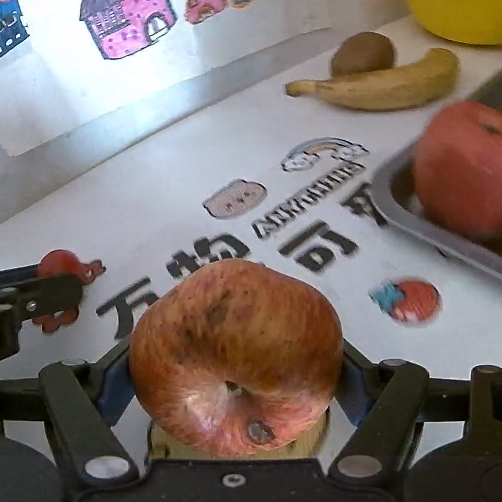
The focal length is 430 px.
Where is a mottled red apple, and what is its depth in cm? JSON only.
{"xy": [235, 355], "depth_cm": 9.6}
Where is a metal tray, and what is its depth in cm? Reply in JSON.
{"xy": [430, 211], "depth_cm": 19.8}
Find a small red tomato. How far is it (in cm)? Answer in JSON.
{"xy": [59, 261], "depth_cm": 22.0}
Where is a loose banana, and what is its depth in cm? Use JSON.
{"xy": [378, 82], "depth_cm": 29.7}
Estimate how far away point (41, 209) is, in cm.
31.0
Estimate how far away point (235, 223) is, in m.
0.247
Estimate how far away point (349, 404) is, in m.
0.101
